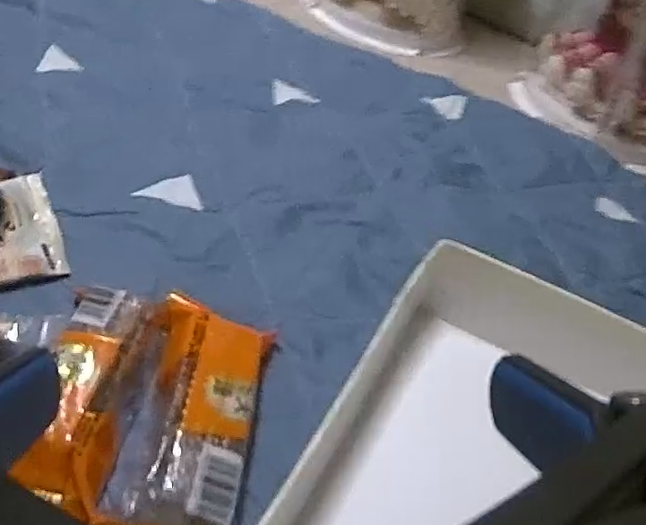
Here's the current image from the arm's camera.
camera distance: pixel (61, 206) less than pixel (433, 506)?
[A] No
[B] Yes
[A] No
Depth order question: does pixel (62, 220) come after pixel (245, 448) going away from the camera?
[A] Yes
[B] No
[A] Yes
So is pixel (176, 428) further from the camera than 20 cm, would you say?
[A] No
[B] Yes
[B] Yes
